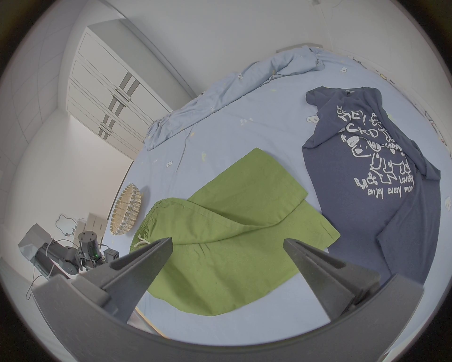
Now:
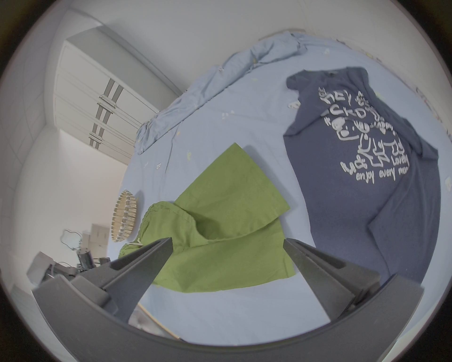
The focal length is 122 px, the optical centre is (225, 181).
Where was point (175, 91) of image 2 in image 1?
[189, 93]
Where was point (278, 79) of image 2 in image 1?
[297, 93]
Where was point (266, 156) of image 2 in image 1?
[285, 165]
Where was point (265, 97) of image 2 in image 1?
[285, 109]
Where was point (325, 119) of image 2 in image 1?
[342, 136]
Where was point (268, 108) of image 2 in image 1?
[288, 120]
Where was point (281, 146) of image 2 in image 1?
[299, 158]
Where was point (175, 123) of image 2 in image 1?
[190, 124]
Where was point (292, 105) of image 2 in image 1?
[310, 119]
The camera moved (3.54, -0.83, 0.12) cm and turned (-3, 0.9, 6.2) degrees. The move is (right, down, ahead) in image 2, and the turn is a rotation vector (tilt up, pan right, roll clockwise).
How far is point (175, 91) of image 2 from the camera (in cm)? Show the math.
In image 1: (189, 93)
Lens distortion: too large to triangulate
Depth ≈ 133.9 cm
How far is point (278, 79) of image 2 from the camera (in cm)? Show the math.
In image 1: (297, 93)
Lens distortion: too large to triangulate
Depth ≈ 33.5 cm
